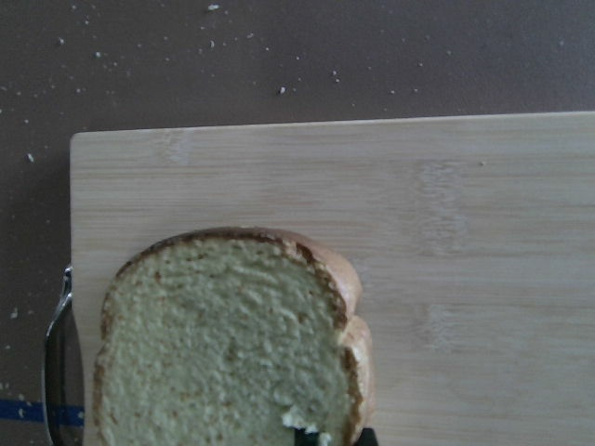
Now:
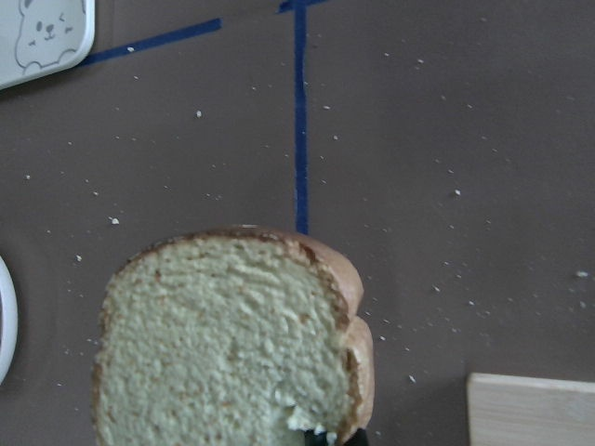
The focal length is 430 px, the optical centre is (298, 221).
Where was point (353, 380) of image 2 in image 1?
moved
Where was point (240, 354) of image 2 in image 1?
moved
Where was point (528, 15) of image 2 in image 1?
out of view
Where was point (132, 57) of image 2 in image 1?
out of view
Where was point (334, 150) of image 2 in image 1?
out of view
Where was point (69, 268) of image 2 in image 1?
out of view
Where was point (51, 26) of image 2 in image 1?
out of view
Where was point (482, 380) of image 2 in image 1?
[94, 136]
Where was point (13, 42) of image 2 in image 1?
out of view
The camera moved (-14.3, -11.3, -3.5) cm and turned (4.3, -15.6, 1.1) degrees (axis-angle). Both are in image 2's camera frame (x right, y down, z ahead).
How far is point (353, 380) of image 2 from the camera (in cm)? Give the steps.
In image 1: it moved, so can't triangulate
Depth ≈ 13.6 cm
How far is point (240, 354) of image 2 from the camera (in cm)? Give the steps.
In image 1: it moved, so can't triangulate
Depth ≈ 15.1 cm
